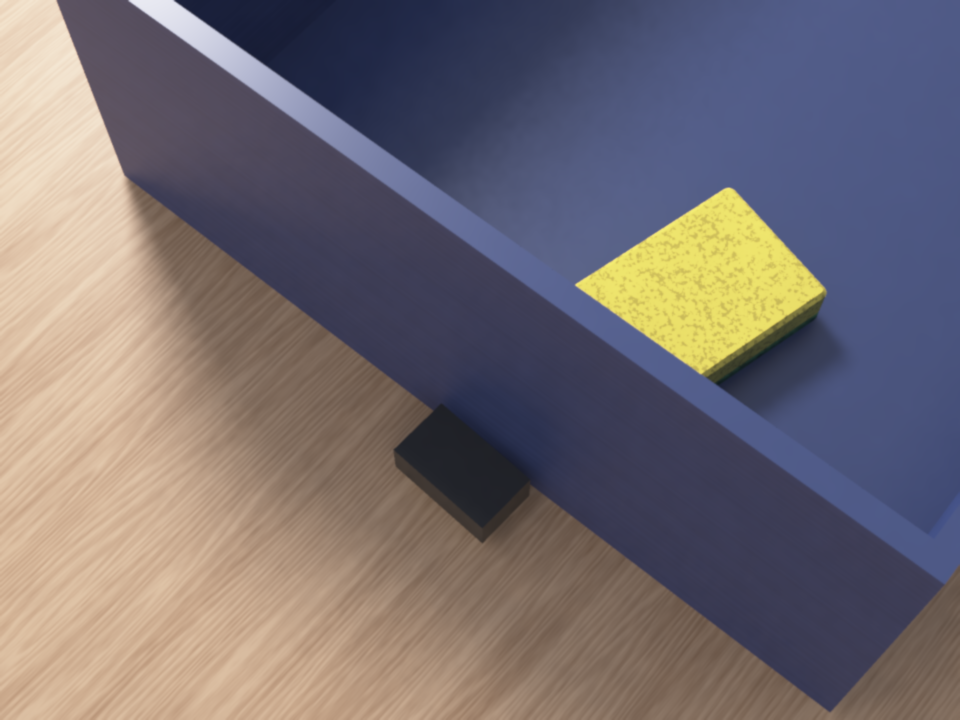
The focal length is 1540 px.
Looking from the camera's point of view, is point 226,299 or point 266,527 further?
point 226,299

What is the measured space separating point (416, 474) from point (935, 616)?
0.222 m

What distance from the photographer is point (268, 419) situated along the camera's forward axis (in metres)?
0.672

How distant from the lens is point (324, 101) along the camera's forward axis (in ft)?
2.432

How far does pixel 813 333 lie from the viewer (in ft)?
2.252

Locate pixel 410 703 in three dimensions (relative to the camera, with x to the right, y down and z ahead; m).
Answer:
(-0.028, 0.138, 0.618)

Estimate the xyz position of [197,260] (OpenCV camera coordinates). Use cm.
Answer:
(-13.0, -4.6, 70.7)

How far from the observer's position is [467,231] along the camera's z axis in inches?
20.33

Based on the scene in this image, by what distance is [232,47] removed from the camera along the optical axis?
0.550 m

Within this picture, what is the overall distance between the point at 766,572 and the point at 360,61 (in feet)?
1.115

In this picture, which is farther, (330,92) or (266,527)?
(330,92)

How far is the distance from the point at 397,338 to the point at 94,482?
14.7 cm

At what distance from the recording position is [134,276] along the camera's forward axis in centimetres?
70.3

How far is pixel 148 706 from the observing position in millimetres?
618

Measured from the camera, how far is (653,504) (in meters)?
0.577

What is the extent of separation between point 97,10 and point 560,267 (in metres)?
0.234

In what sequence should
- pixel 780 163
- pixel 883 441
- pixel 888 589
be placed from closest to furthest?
1. pixel 888 589
2. pixel 883 441
3. pixel 780 163
